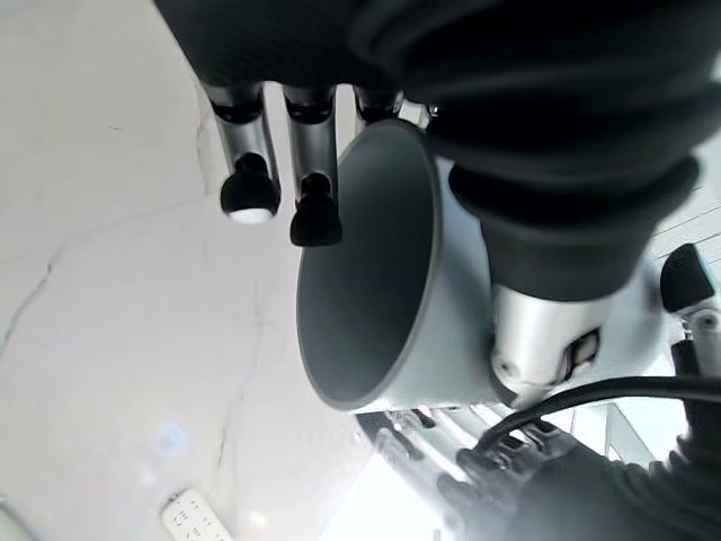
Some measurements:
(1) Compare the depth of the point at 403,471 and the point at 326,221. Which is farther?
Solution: The point at 403,471
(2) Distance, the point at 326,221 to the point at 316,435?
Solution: 754 mm
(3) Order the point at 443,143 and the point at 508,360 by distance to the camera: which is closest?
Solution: The point at 443,143
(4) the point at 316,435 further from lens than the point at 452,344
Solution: Yep
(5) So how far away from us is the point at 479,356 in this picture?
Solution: 106 mm
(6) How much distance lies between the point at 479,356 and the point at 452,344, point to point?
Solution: 13 mm
